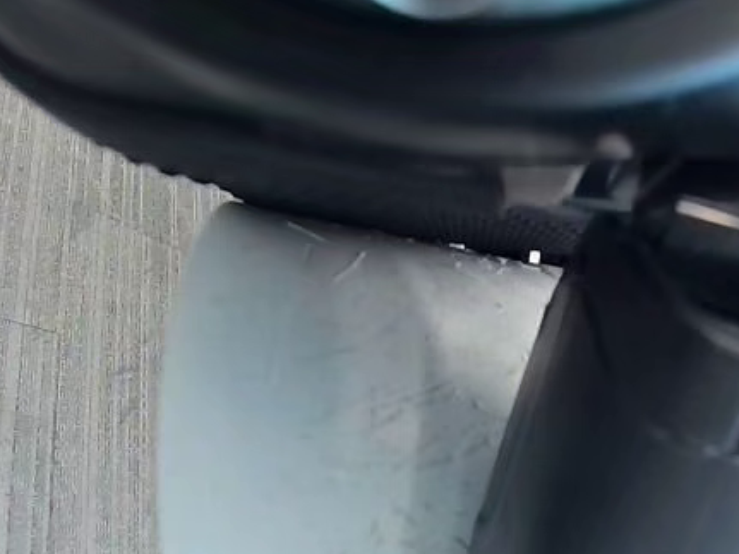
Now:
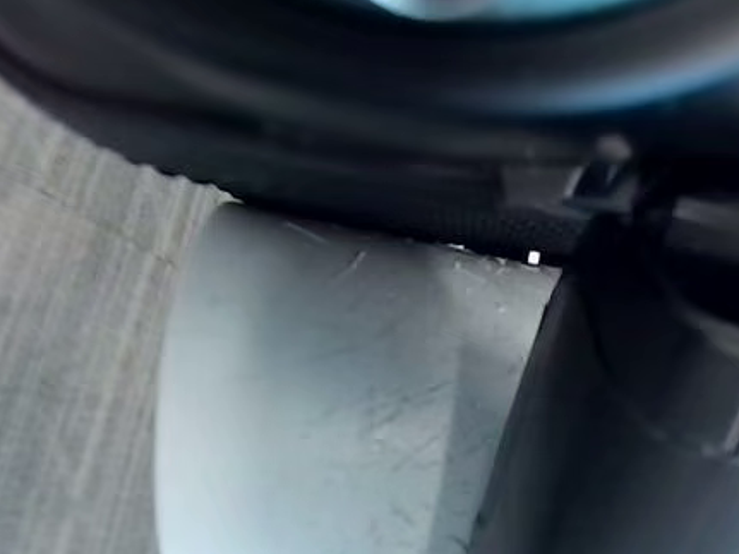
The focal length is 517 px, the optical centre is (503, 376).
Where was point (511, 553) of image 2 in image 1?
on the gripper
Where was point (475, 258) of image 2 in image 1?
moved
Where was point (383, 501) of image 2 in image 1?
moved
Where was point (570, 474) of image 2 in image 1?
on the gripper
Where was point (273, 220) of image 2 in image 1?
on the gripper
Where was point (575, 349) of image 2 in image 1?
on the gripper
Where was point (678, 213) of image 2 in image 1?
on the gripper
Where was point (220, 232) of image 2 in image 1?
on the gripper
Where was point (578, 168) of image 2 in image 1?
on the gripper
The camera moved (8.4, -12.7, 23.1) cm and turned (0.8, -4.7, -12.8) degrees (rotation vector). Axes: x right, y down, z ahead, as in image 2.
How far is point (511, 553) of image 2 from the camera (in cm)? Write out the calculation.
In image 1: it moves with the camera, so can't triangulate
Depth ≈ 7.0 cm
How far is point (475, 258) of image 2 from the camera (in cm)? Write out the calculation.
In image 1: it moved, so can't triangulate
Depth ≈ 9.1 cm
